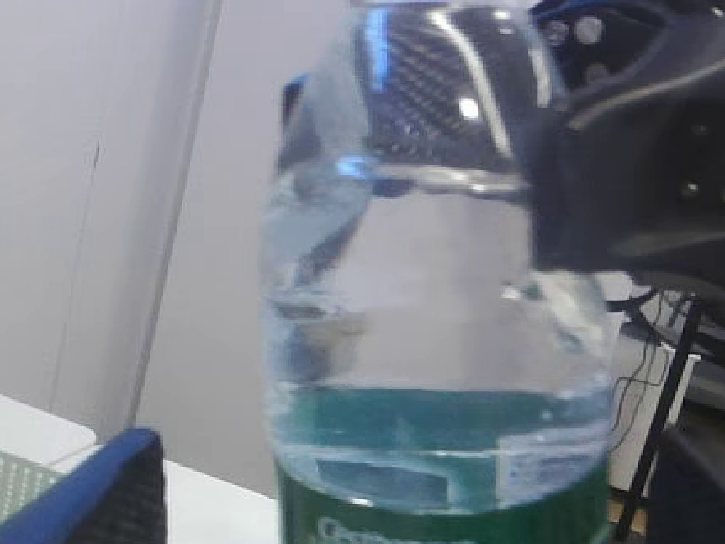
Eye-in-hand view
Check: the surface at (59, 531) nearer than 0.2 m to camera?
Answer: Yes
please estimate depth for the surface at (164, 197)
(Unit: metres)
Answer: 1.997 m
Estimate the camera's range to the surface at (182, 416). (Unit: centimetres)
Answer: 210.1 cm
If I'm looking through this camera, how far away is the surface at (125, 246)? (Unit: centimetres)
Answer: 190.2 cm
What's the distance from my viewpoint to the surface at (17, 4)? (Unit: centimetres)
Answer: 141.8 cm
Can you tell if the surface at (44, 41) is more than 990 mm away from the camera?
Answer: Yes
